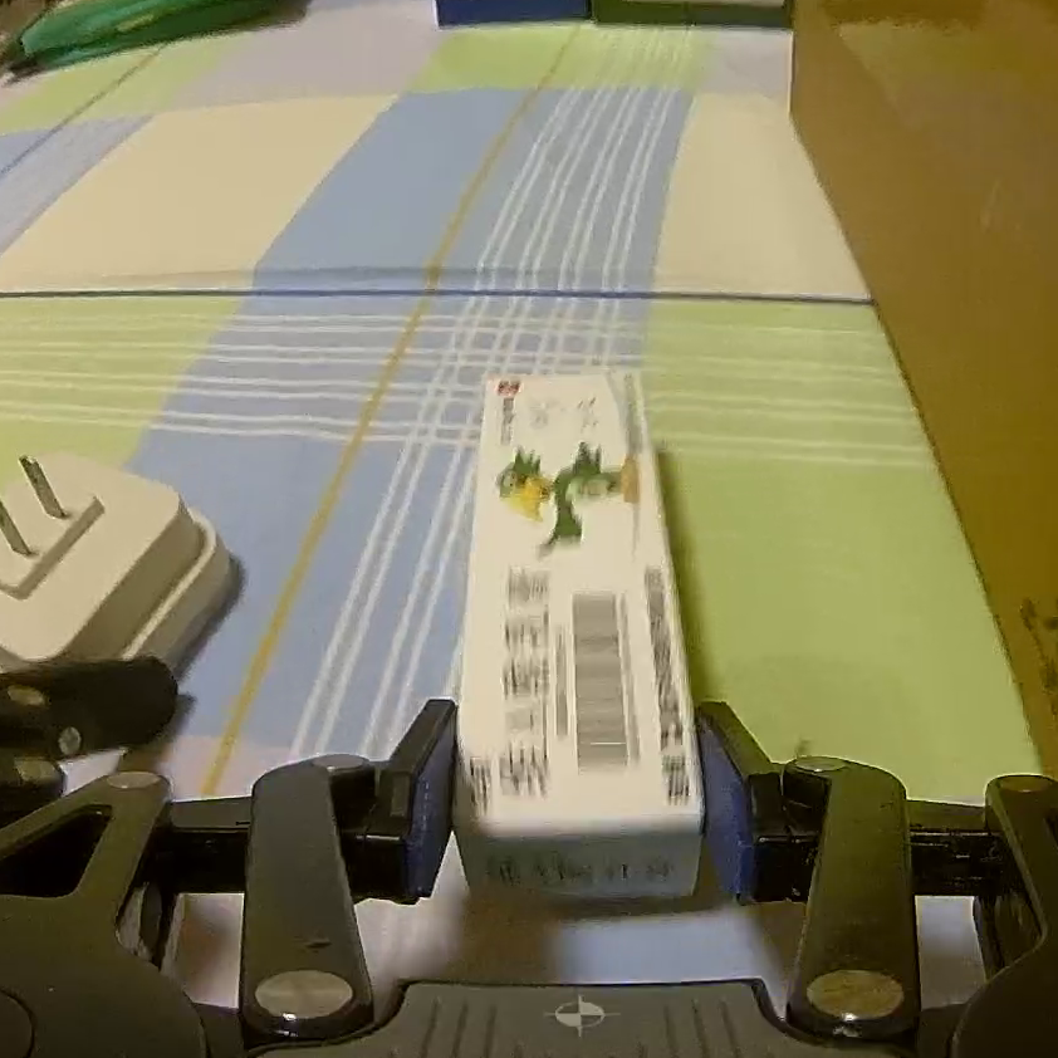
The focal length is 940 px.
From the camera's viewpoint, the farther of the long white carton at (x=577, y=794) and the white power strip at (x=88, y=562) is the white power strip.
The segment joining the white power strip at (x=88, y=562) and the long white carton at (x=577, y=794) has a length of 12 centimeters.
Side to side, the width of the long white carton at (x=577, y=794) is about 3 centimeters.
